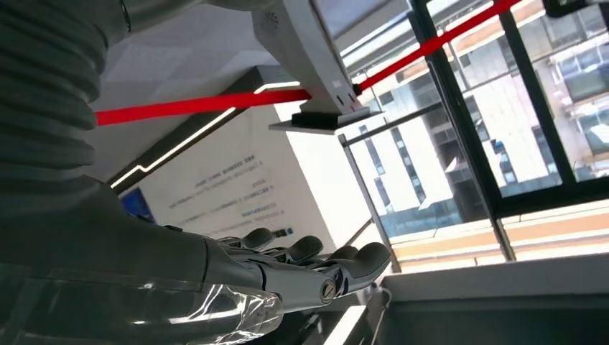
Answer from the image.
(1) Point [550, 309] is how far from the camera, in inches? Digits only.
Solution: 111.1
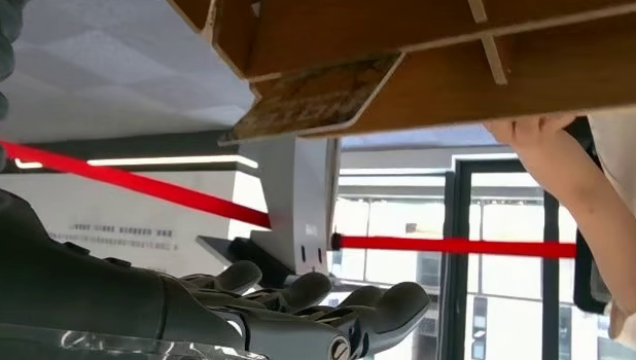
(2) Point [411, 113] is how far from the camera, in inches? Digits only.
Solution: 7.0
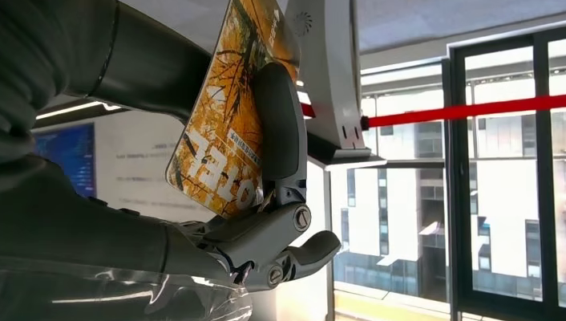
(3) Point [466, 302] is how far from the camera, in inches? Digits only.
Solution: 115.1
